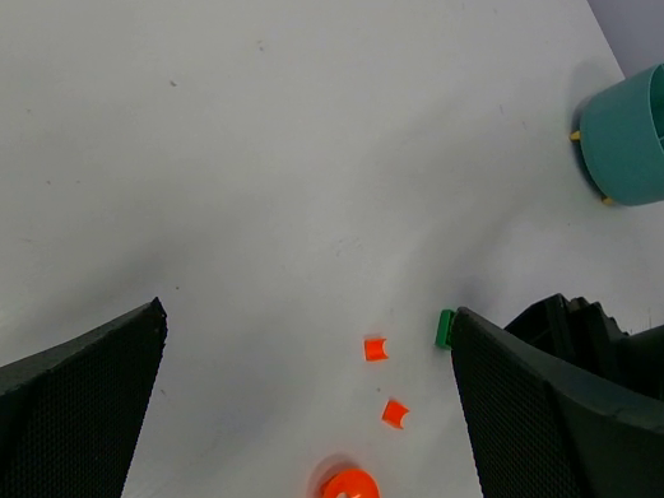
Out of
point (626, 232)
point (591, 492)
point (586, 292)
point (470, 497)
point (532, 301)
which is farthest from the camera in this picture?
point (626, 232)

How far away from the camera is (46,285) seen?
27.8 cm

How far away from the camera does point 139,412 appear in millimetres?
131

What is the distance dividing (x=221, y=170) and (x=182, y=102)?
0.173 ft

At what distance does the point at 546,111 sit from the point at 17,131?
528 millimetres

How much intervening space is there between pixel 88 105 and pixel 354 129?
205 millimetres

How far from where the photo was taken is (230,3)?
0.378 meters

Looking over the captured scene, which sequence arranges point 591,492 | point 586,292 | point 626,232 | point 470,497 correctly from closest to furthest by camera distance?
1. point 591,492
2. point 470,497
3. point 586,292
4. point 626,232

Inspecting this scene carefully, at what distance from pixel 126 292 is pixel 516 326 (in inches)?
10.01

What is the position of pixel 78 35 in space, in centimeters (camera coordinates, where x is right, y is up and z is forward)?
(-16.1, 13.6, 31.3)

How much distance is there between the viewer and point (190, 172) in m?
0.337

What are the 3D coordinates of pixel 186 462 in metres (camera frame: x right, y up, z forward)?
(-0.089, -0.131, 0.301)

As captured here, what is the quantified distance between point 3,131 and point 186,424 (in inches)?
8.01

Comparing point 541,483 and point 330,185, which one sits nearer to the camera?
point 541,483

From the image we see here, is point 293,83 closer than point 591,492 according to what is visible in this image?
No

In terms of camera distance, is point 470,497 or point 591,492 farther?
point 470,497

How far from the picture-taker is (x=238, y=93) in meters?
0.367

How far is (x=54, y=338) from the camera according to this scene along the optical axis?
27.5 cm

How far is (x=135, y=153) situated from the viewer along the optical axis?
0.319 m

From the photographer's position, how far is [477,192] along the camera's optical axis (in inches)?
19.23

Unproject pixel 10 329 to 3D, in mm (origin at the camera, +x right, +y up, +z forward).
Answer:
(-175, -44, 265)

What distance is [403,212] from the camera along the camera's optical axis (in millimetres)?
433

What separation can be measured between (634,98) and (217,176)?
1.480 feet
